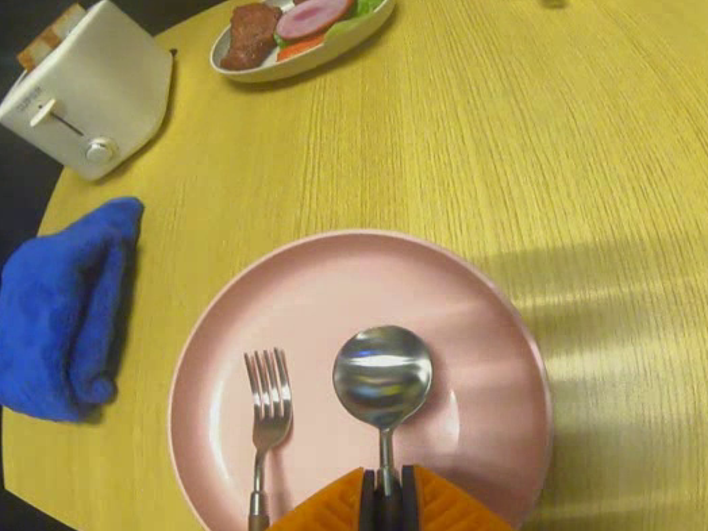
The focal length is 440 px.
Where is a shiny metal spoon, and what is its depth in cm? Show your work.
Pixel: (383, 378)
Opposite edges: (336, 391), (410, 416)
Apparent size = sqrt((410 - 336)^2 + (416 - 391)^2) = 78 px
True size ≈ 3.1 cm
Depth = focal length * true size / apparent size = 440 * 3.1 / 78 = 17.5 cm
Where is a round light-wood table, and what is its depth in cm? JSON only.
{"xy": [624, 149], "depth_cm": 21.8}
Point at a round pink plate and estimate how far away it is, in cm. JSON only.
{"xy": [489, 339], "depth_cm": 18.9}
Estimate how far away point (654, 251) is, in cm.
19.2
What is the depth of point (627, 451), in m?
0.164
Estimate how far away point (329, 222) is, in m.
0.260
